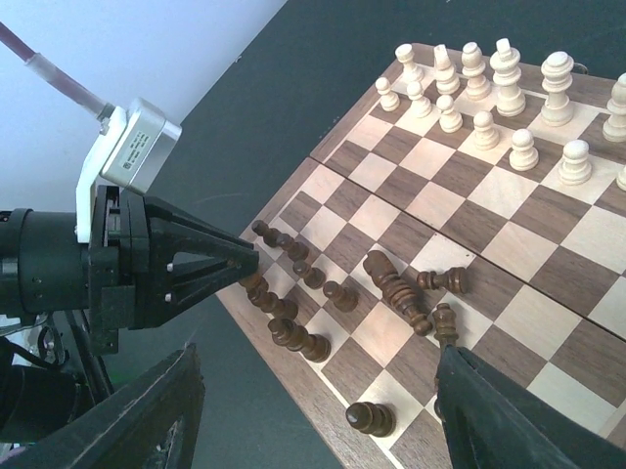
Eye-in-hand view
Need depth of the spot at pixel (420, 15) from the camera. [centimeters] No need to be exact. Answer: 40 centimeters.
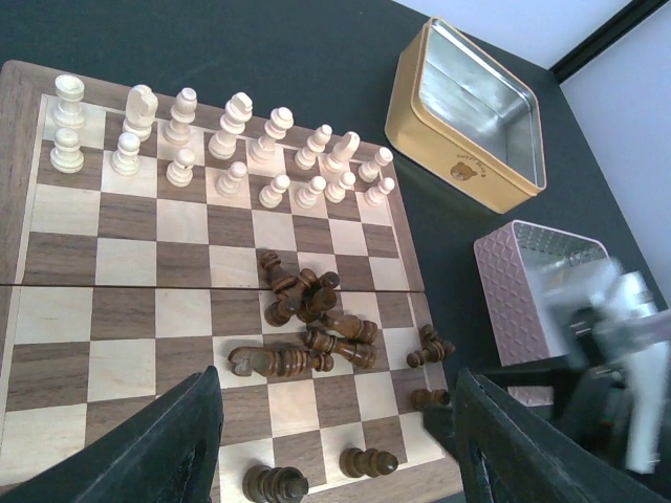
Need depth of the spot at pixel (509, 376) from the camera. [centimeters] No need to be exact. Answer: 24 centimeters.
